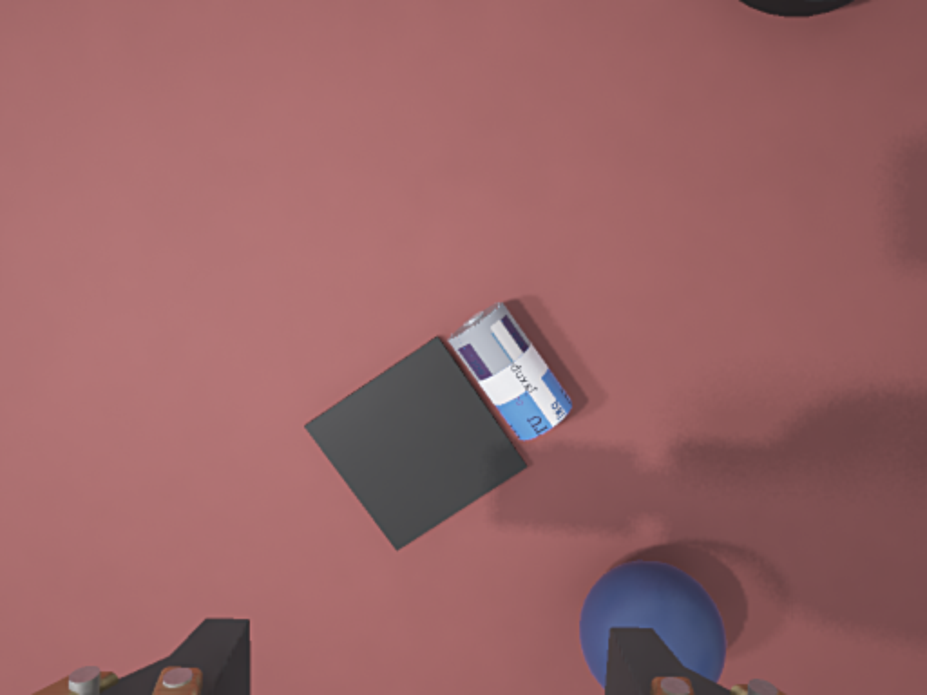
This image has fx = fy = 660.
Next target the battery: what gripper-frame move gets the fingertips there? I need it in cm. Round it.
right 3, up 4 and forward 12
How far ahead, along the approach direction, is the ball from the gripper fingers? I need it in cm. Round it. Just the number.
10
Starting from the current fingertip position, how should the arm move in the gripper frame to reach the tile? I need it in cm. Round it.
left 1, up 1 and forward 14
teleop check: sideways distance from claw to the ball? I need it in cm. Round it.
right 8
